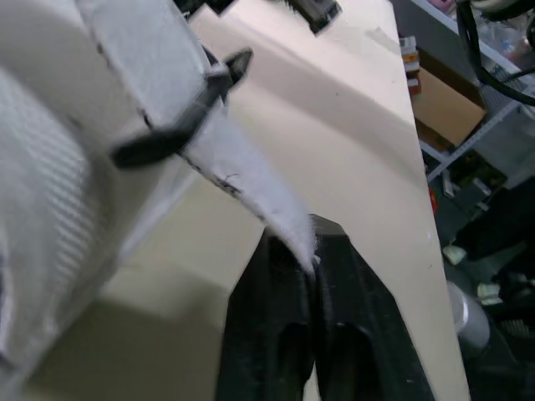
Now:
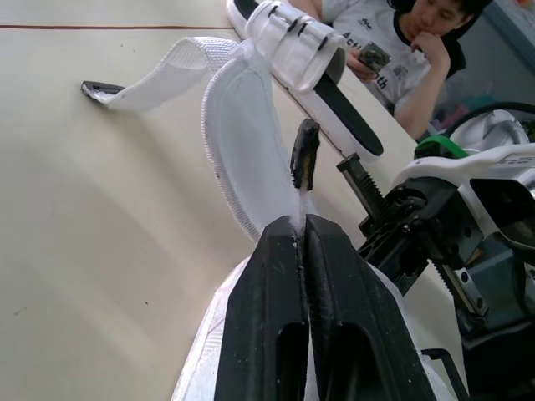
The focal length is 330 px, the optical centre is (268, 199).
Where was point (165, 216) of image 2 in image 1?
out of view
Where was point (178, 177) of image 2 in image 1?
out of view
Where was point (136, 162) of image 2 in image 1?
out of view
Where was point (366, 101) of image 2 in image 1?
out of view
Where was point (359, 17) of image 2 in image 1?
out of view
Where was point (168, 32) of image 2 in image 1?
out of view
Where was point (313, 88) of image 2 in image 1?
out of view
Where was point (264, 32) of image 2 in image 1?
out of view
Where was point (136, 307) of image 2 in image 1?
out of view
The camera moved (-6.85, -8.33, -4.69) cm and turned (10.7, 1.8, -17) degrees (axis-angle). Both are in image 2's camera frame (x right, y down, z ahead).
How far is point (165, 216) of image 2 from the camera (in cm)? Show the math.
Match in image 1: out of view, so can't triangulate
Estimated depth: about 17.2 cm
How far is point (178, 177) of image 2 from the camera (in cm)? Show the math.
Match in image 1: out of view, so can't triangulate
Estimated depth: about 19.4 cm
